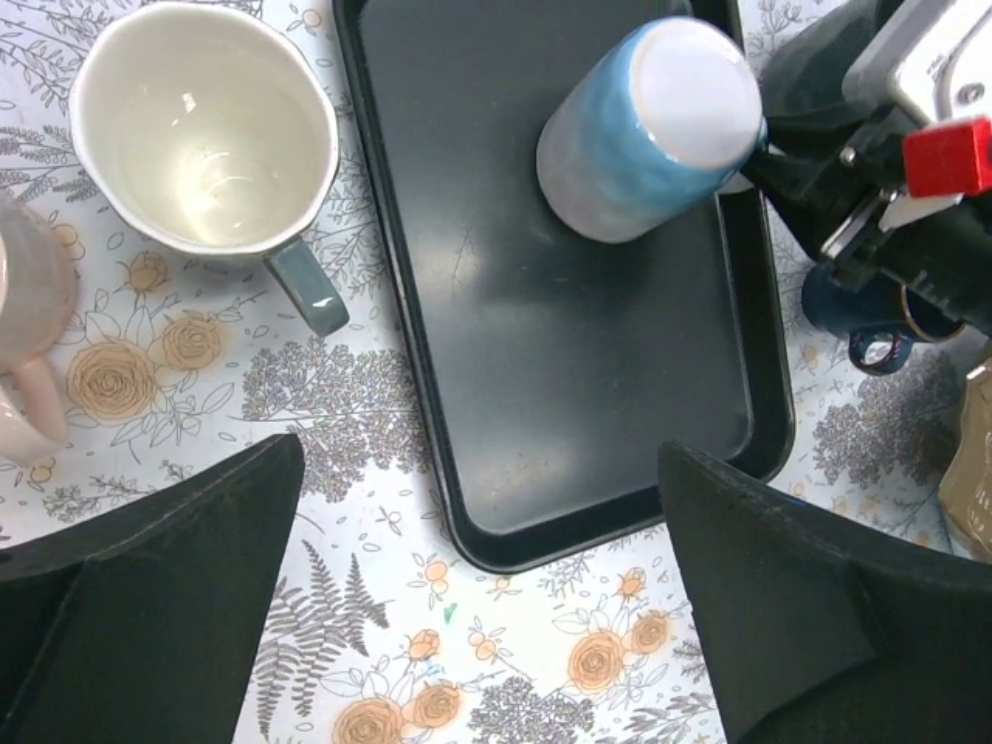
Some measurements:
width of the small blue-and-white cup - 3.2 inches
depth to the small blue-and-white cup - 10.6 inches
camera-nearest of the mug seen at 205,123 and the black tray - The mug
